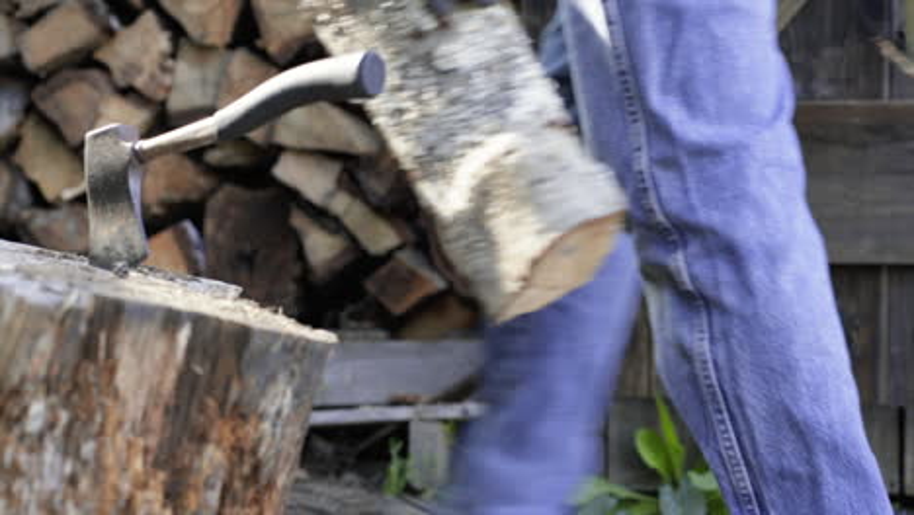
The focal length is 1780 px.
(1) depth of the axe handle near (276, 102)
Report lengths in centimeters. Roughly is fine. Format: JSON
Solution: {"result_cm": 173}
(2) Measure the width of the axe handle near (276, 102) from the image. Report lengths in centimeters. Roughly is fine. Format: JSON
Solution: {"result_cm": 3}
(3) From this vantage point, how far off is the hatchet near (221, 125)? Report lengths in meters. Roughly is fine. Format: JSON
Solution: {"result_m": 1.76}
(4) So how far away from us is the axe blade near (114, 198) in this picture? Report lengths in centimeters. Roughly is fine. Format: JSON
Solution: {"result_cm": 187}
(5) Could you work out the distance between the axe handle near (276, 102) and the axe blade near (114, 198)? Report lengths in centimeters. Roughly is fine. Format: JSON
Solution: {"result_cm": 25}
